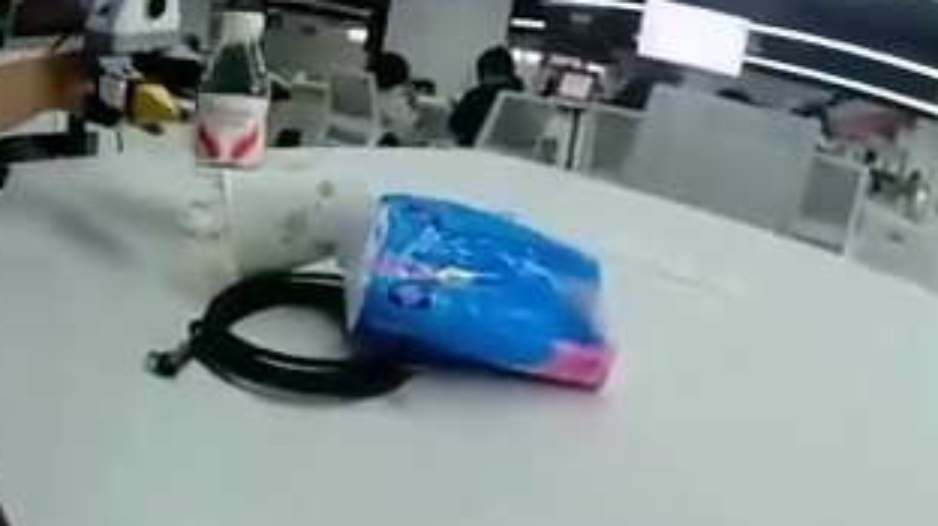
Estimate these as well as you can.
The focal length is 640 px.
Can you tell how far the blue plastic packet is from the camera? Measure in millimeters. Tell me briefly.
In camera coordinates, the blue plastic packet has a depth of 314 millimeters.
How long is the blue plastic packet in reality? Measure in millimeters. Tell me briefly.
Measured end to end, the blue plastic packet is approximately 129 millimeters.
